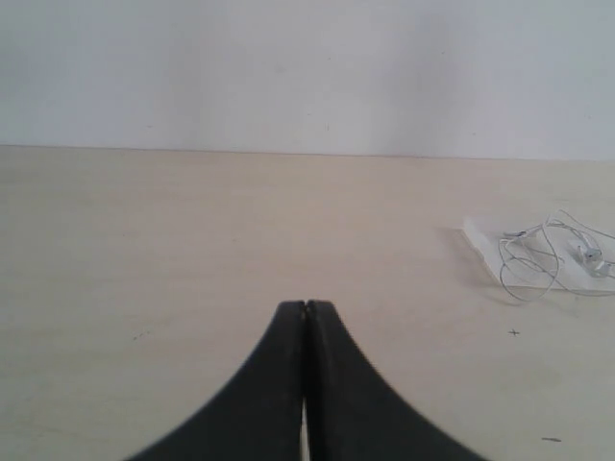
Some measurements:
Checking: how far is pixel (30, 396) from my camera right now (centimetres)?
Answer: 31.3
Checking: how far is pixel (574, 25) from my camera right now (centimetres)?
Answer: 71.0
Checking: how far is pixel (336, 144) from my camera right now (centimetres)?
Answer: 72.4
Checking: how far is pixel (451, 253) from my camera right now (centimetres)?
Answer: 52.5
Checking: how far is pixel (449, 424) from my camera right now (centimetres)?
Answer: 33.1
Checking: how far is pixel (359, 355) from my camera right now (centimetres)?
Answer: 9.0
